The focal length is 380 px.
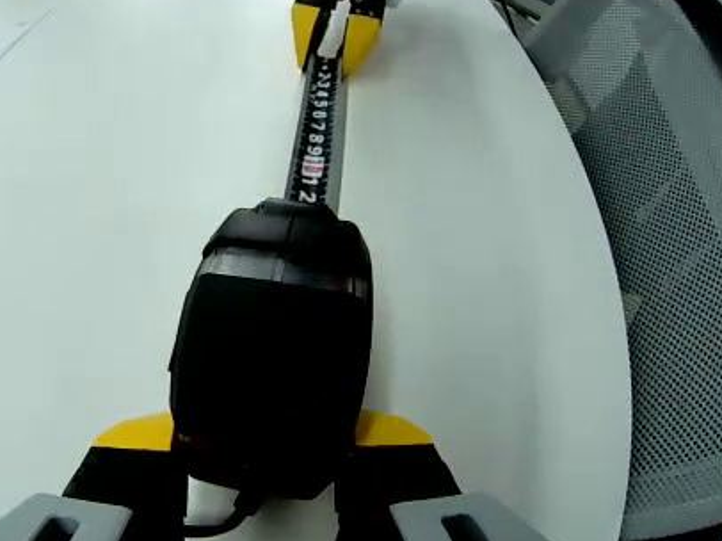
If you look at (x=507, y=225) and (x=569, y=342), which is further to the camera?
(x=507, y=225)

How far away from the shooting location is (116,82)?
0.219 m

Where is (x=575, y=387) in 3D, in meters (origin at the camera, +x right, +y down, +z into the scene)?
(0.122, 0.065, 0.178)

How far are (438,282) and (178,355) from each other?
14.3cm

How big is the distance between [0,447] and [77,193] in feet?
0.511

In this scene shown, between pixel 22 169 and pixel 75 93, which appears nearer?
pixel 22 169

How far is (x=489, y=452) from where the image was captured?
15.7 centimetres

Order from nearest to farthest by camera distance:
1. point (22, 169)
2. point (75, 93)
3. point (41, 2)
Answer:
point (22, 169) → point (75, 93) → point (41, 2)

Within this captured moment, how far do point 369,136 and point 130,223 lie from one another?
0.493 feet

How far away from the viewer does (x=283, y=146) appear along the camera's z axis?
209mm

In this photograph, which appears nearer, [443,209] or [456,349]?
[456,349]

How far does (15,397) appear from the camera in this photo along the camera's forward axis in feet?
0.385

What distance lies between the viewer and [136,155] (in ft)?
0.625

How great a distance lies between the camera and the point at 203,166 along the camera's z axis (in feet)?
0.638

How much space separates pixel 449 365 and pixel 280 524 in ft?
0.332

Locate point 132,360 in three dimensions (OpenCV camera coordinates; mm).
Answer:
(-100, 43, 143)

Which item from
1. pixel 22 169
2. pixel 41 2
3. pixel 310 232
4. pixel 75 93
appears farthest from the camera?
pixel 41 2

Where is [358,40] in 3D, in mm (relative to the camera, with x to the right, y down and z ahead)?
(6, -156, 223)

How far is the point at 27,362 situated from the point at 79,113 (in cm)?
18.7

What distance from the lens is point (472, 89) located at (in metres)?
0.267

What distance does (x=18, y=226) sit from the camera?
154 millimetres

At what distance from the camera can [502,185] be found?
0.225 meters

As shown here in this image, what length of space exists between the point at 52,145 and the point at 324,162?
193mm
